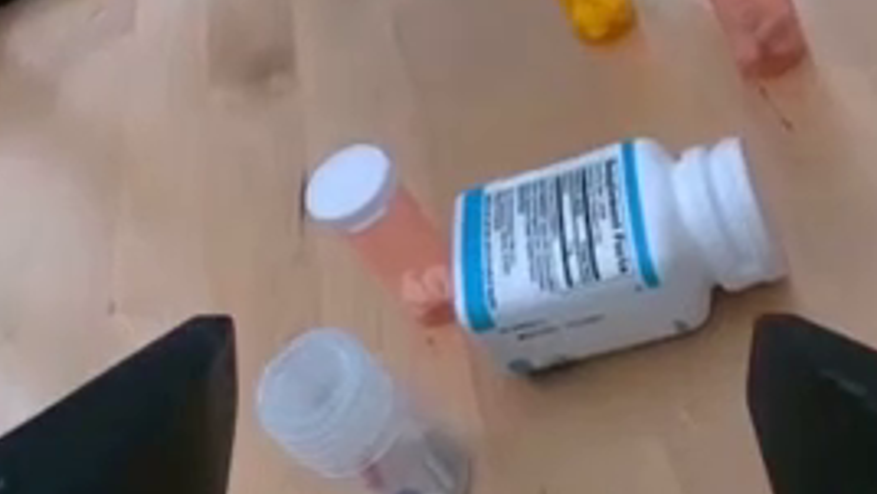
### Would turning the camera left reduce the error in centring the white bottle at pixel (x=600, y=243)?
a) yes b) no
b) no

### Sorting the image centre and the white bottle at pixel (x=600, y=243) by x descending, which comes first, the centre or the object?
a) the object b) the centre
a) the object

